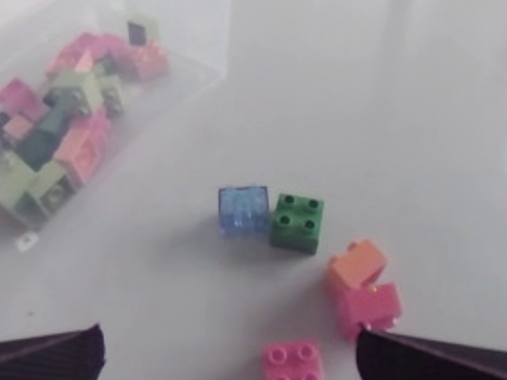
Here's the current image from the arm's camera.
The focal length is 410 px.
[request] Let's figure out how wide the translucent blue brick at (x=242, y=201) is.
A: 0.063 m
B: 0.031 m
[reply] B: 0.031 m
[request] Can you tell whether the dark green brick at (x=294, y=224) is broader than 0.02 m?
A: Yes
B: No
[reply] A: Yes
